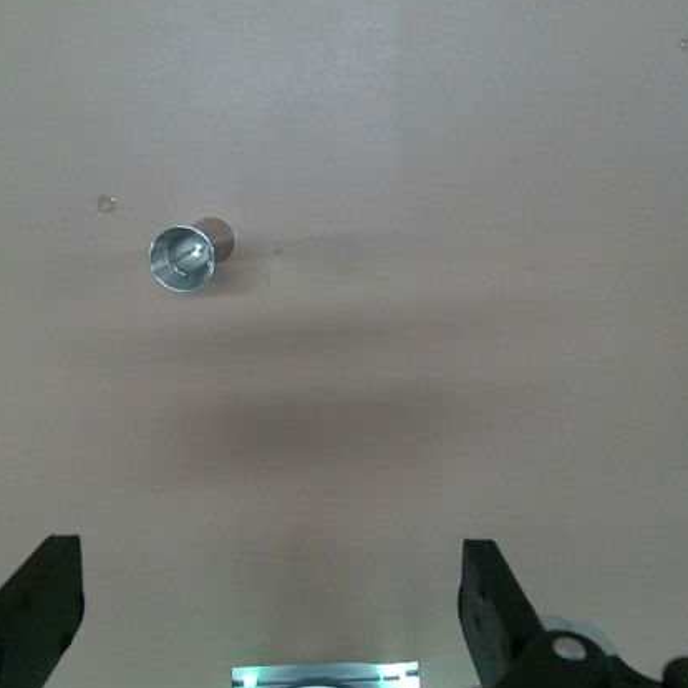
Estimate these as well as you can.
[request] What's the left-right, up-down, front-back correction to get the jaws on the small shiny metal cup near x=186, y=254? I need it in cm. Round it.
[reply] 9 cm to the left, then 7 cm up, then 31 cm forward
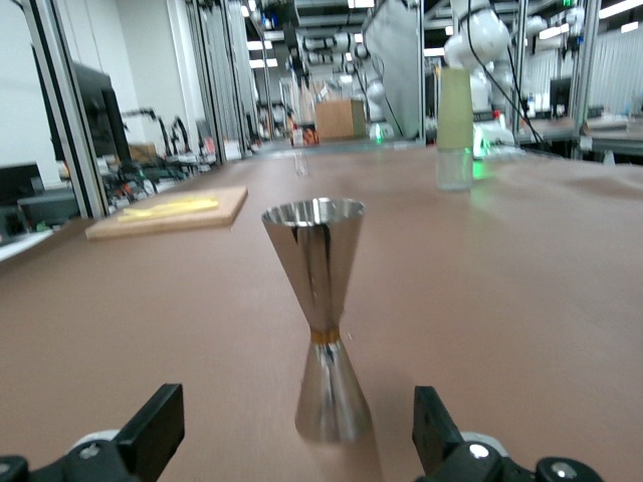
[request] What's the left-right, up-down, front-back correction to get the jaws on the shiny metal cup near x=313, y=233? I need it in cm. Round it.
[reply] 1 cm to the right, then 7 cm up, then 2 cm forward
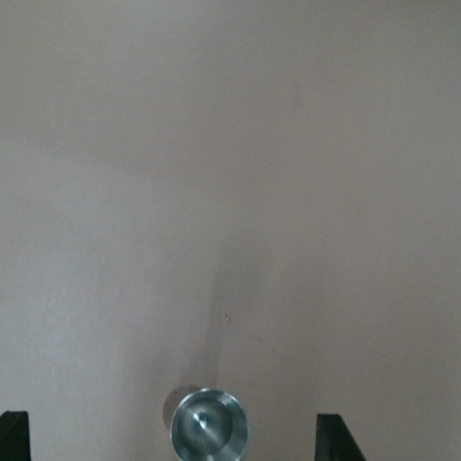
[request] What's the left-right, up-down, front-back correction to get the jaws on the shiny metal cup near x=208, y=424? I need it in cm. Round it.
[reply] 1 cm to the right, then 6 cm down, then 13 cm forward
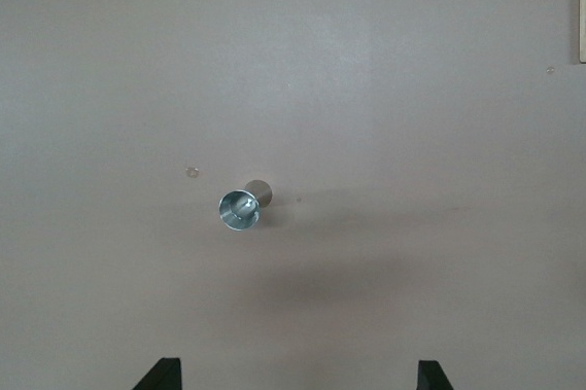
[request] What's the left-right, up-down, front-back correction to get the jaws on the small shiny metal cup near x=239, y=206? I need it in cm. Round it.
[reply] 9 cm to the left, then 5 cm up, then 31 cm forward
